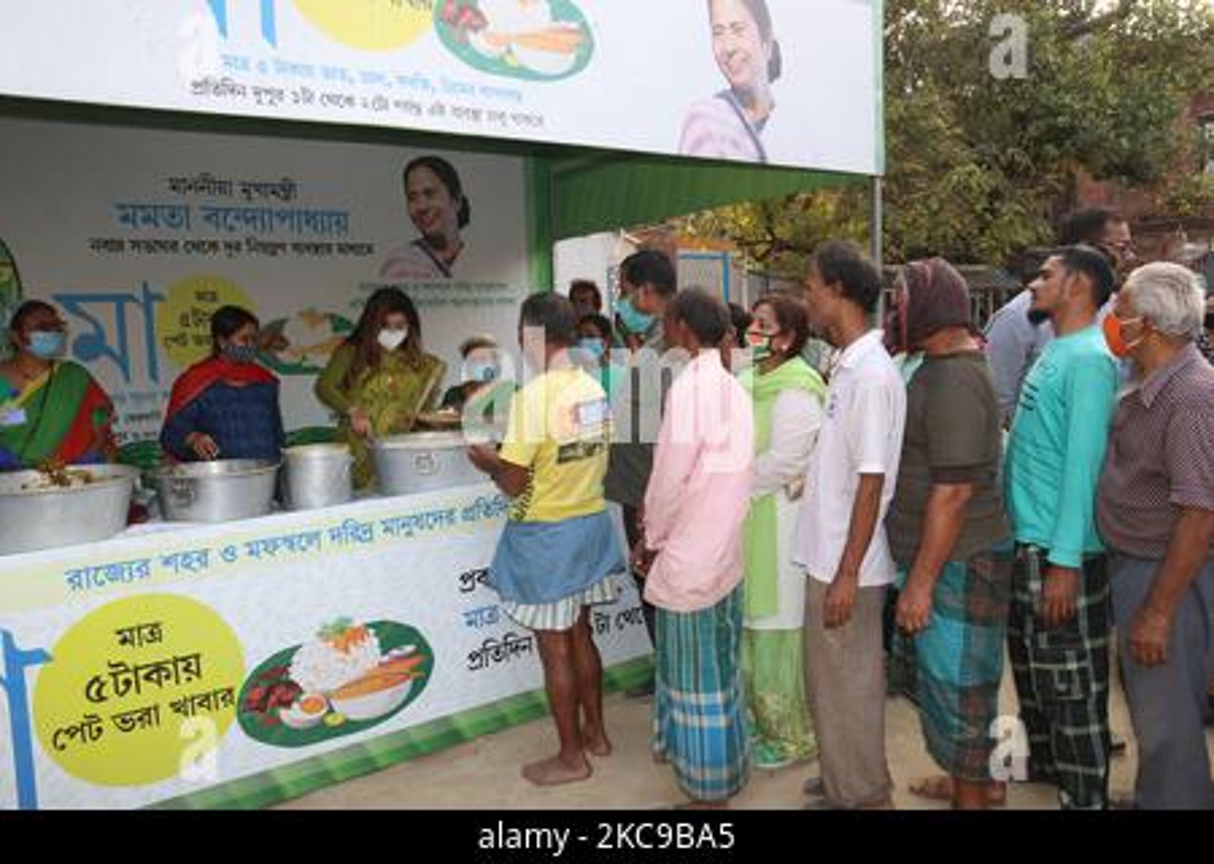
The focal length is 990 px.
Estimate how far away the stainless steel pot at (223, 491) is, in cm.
293.0
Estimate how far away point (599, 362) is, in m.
4.44
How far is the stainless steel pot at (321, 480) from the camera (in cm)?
316.6
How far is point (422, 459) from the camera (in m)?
3.42
